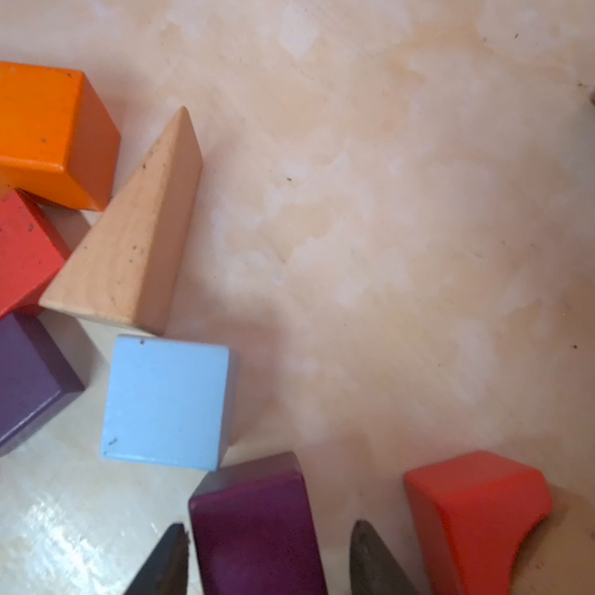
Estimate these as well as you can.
### By how much, and which way, is the red arch at 473,531 off to the side of the gripper? Tell me briefly.
0.051 metres right or so.

### depth of the purple brick at 257,544
Answer in a sentence.
It's about 0.095 metres away.

